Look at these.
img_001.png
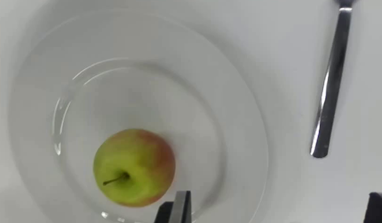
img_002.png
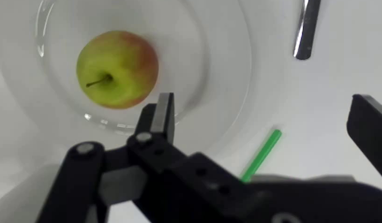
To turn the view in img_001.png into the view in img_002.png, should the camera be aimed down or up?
Down.
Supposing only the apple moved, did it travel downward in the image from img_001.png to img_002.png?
No.
